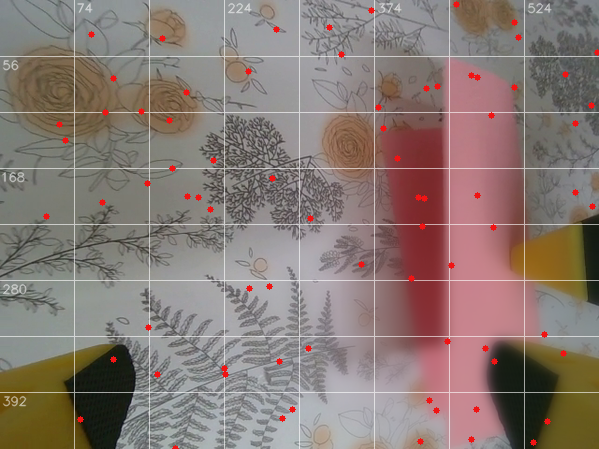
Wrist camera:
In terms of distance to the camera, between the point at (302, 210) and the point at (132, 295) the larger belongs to the point at (302, 210).
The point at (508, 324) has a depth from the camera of 8 in.
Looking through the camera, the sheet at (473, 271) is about 7 in away.
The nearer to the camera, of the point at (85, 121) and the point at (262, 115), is the point at (85, 121).
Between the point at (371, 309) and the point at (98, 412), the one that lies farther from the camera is the point at (371, 309).
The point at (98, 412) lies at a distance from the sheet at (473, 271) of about 7 in.
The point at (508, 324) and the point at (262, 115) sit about 7 in from each other.
